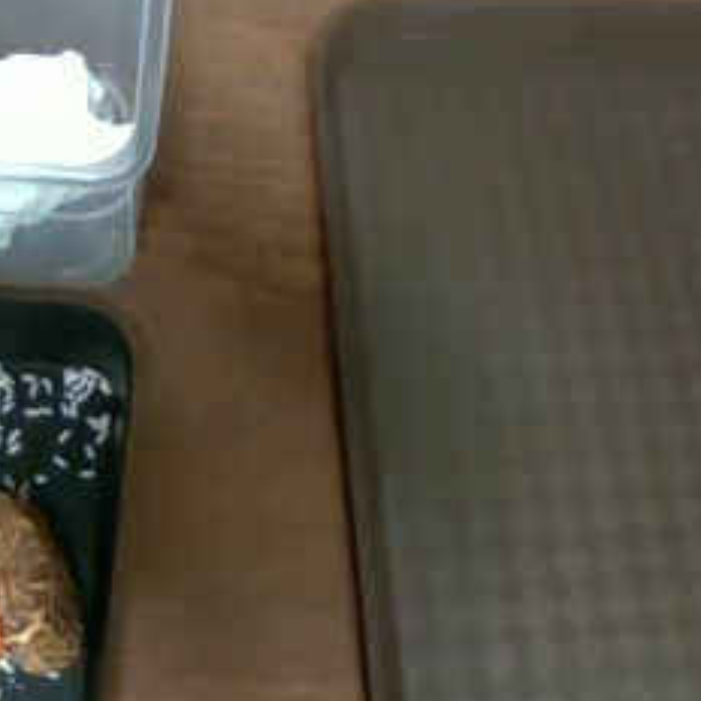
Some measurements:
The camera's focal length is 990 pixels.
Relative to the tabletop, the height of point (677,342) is 0.0 cm.
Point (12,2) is 3.6 cm above the tabletop.
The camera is 37.5 cm above the tabletop.
